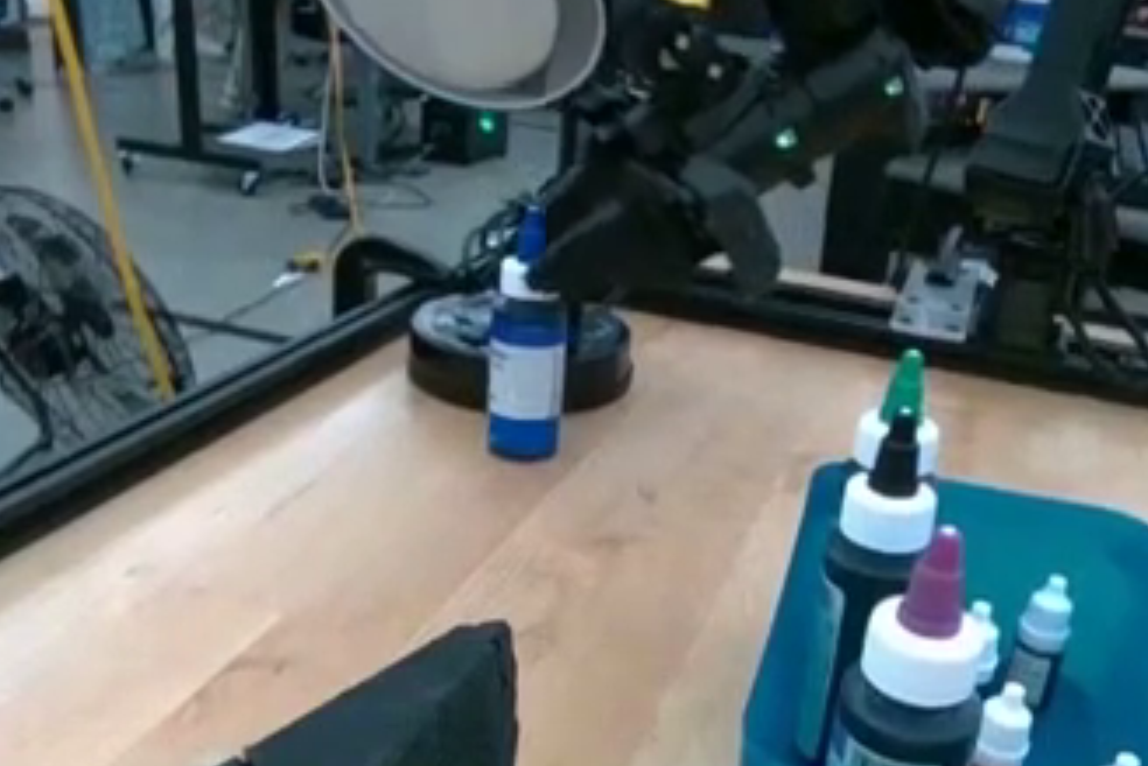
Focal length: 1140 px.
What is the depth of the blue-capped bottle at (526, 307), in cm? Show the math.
Actual size ≈ 12.2 cm
Endpoints: (526, 208), (526, 459)
Size in pixels = 459 − 208 = 251 px
Depth = focal length × actual size ÷ size in pixels = 1140 × 12.2 ÷ 251 = 55.4 cm
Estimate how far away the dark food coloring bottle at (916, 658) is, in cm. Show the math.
Actual size ≈ 2.8 cm
Endpoints: (864, 647), (974, 671)
Size in pixels = √((974 − 864)² + (671 − 647)²) = 113 px
Depth = focal length × actual size ÷ size in pixels = 1140 × 2.8 ÷ 113 = 28.2 cm
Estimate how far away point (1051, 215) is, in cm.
69.5
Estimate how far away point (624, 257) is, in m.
0.513
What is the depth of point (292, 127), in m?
3.836
